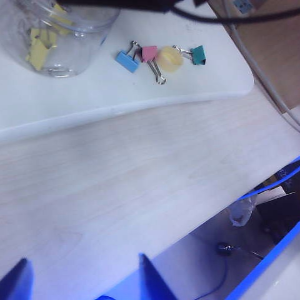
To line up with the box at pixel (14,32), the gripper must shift left.
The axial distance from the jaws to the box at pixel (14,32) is 22.1 cm.
